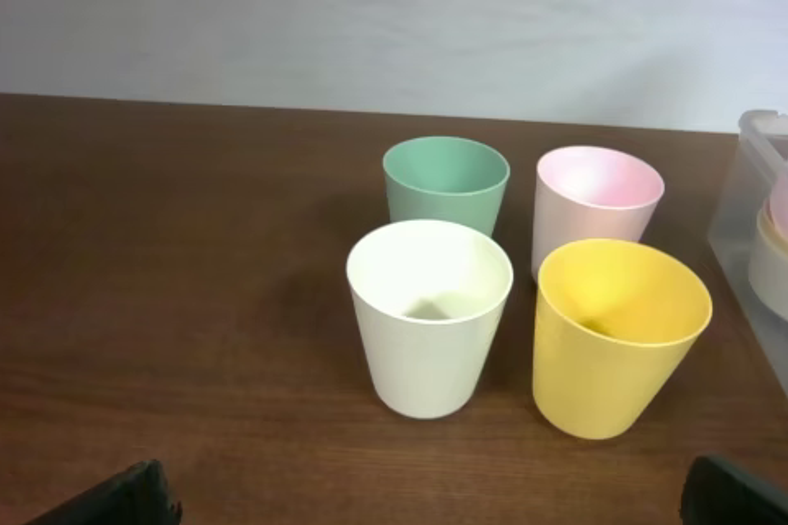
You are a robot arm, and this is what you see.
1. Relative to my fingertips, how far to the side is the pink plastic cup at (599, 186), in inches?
Just about 4.4 in right.
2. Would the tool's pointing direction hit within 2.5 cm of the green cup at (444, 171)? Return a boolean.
true
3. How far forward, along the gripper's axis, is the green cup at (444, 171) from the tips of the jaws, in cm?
The green cup at (444, 171) is 29.6 cm ahead.
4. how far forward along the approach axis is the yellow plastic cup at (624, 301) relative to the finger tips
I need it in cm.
Close to 18.6 cm.
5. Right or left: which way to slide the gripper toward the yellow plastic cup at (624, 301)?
Pretty sure it's right.
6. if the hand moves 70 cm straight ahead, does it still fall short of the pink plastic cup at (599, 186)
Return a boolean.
false
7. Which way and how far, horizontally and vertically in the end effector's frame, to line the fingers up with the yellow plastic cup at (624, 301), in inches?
Go 4.0 in right and 2.2 in down.
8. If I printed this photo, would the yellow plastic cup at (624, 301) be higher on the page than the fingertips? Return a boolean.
True.
